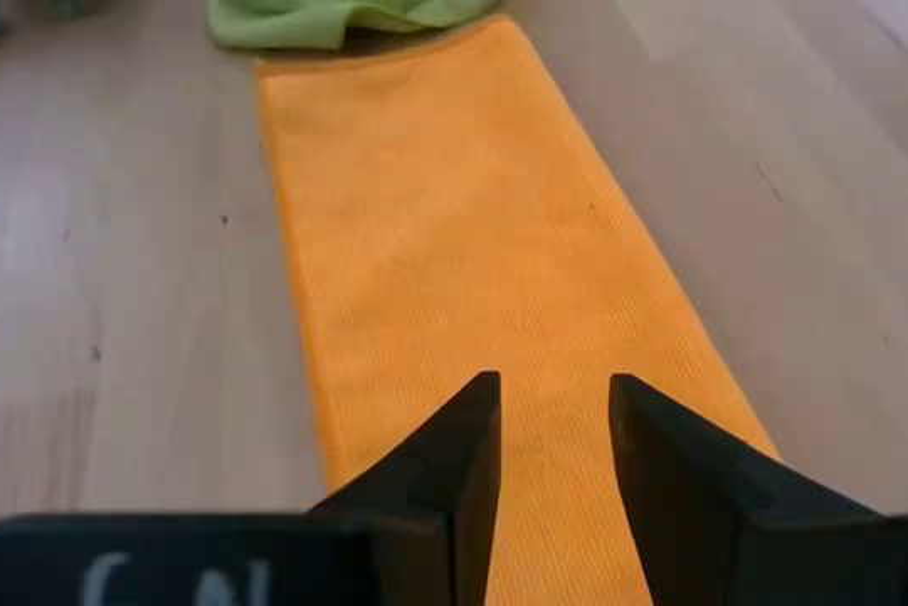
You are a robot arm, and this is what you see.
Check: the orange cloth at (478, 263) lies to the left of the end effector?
Yes.
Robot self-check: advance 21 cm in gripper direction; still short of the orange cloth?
No.
